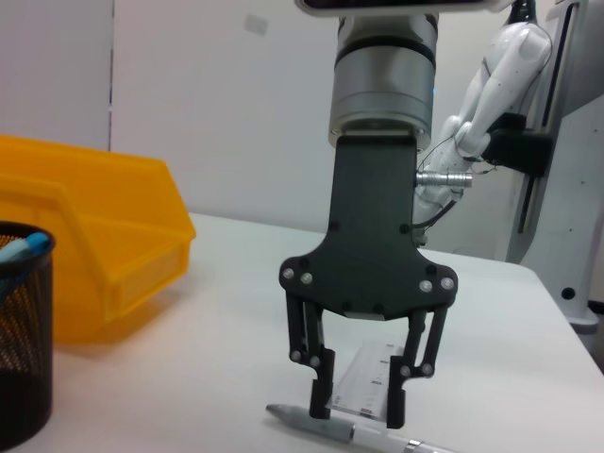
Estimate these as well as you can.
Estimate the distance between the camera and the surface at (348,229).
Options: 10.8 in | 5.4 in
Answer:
10.8 in
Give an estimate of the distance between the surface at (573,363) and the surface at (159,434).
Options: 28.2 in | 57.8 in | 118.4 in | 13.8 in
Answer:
13.8 in
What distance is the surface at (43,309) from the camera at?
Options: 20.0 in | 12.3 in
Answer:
12.3 in
